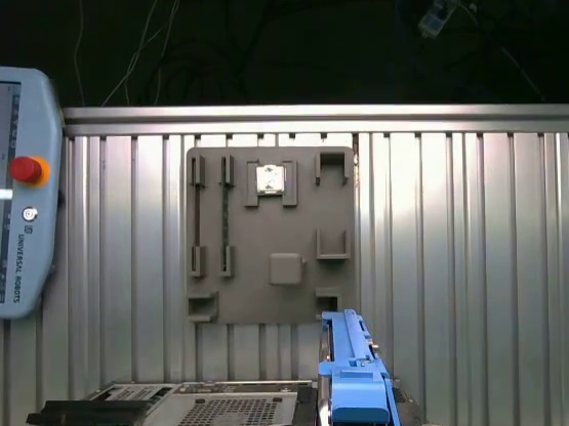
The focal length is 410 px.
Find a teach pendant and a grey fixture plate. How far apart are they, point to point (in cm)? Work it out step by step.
Teach pendant: pixel (21, 202), depth ≈ 46.9 cm
Grey fixture plate: pixel (272, 238), depth ≈ 50.1 cm
Gap in the image plane ≈ 29.3 cm
Depth gap = 50.1 − 46.9 = 3.2 cm
Total distance = √(gap in the image plane² + depth gap²) = √(29.3² + 3.2²) = 29.5 cm
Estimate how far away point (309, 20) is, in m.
1.357
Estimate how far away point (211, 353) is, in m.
0.505
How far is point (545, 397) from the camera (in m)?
0.511
